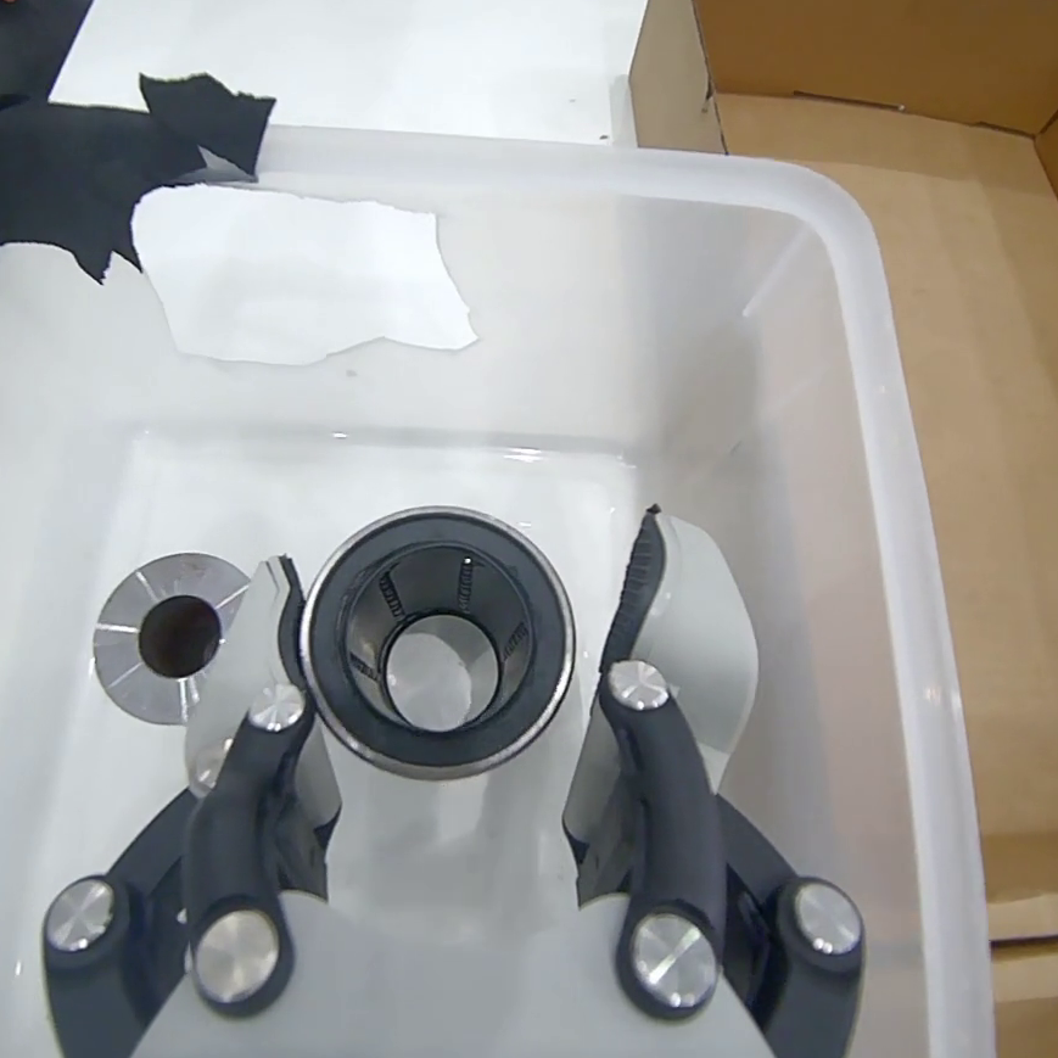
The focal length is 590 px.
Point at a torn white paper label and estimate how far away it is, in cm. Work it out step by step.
Pixel: (295, 286)
Opposite edges: (146, 274), (448, 274)
Apparent size = 448 - 146 = 302 px
Real size ~ 7.1 cm
Depth = focal length * real size / apparent size = 590 * 7.1 / 302 = 13.9 cm
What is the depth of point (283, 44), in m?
0.26
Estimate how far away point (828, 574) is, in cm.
10.4
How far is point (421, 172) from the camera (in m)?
0.11
